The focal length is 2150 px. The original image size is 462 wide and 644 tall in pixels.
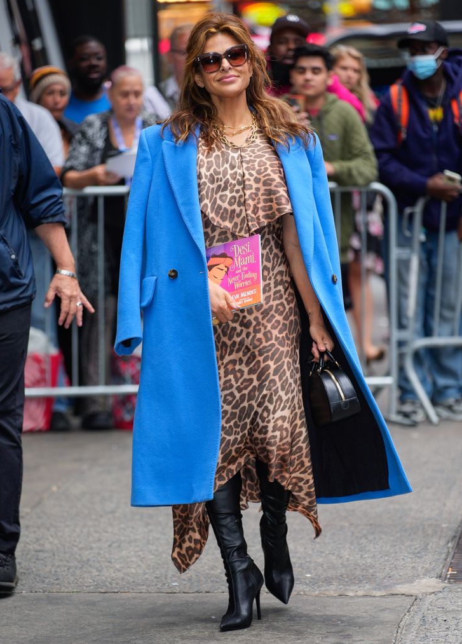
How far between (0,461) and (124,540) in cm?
133

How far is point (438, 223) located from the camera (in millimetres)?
13662

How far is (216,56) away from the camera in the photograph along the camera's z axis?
23.2 ft

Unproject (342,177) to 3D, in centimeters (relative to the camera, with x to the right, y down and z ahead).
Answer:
(68, -89, 1317)

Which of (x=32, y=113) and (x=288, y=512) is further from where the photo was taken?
(x=32, y=113)

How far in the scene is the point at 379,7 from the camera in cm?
2597

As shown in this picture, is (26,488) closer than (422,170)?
Yes

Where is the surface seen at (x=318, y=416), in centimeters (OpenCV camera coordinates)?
(30, 32, 732)

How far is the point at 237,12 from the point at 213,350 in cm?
2051

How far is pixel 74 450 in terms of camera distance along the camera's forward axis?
1258 centimetres

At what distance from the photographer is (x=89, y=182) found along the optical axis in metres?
13.3

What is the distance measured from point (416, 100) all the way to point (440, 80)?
0.63 ft

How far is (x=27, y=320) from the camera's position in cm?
831

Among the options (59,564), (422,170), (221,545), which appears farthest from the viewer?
(422,170)

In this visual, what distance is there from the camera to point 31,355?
43.8 feet

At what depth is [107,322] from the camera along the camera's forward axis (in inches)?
550

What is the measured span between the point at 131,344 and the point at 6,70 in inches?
226

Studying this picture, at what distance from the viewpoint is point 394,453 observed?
24.2 feet

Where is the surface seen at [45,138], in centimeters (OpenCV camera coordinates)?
(-117, -116, 1362)

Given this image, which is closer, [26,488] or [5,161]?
[5,161]

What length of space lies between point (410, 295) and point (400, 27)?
335 inches

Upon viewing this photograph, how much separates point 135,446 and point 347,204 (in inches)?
264

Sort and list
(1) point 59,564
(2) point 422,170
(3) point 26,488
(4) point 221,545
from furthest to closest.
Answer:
1. (2) point 422,170
2. (3) point 26,488
3. (1) point 59,564
4. (4) point 221,545
